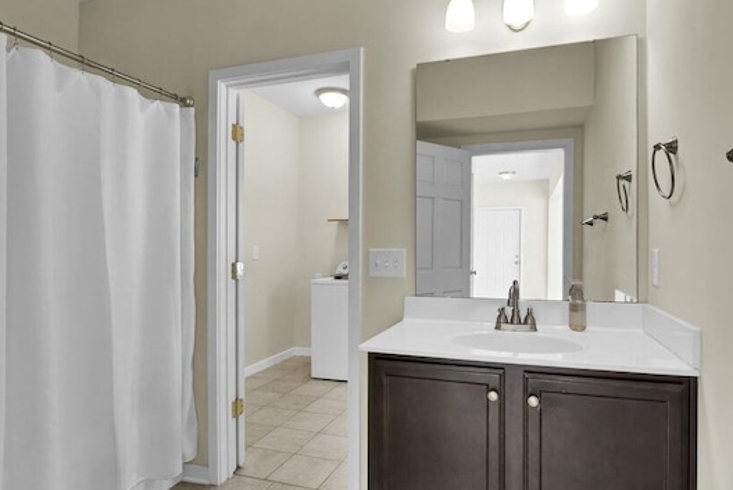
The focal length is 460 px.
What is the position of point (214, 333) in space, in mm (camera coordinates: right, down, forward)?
(-739, 434, 2274)

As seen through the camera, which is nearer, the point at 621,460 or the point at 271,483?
the point at 621,460

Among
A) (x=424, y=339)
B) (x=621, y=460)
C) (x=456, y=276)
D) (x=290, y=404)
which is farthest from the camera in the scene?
(x=290, y=404)

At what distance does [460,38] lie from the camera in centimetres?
188

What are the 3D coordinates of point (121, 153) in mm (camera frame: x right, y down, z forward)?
(-992, -372, 1913)

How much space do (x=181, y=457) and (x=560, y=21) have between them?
248 centimetres

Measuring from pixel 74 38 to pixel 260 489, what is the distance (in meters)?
2.56

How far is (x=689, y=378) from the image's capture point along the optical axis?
114 centimetres

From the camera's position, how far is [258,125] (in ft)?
14.0

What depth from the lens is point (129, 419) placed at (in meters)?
1.92

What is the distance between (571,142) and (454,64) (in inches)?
22.1

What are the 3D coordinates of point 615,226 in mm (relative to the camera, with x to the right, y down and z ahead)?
(951, -68, 1721)

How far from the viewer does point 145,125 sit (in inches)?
80.5

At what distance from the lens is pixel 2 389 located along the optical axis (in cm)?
145

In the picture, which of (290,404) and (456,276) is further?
(290,404)

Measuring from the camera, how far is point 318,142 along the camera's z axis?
4.89 meters

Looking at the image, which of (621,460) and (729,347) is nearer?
(729,347)

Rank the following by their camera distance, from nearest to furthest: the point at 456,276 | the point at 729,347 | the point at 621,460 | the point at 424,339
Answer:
the point at 729,347 < the point at 621,460 < the point at 424,339 < the point at 456,276

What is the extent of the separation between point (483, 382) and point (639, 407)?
40 centimetres

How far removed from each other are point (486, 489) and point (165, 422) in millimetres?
1481

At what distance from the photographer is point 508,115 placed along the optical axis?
72.3 inches

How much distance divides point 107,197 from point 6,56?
0.55 m

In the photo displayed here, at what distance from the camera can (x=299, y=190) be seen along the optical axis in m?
4.99
